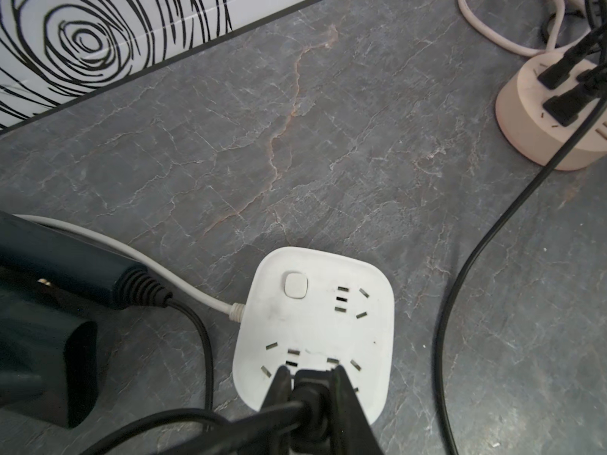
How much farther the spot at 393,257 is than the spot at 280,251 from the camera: 3 cm.
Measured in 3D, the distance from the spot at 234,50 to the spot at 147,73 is 9 cm.
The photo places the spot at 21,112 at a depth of 27 cm.
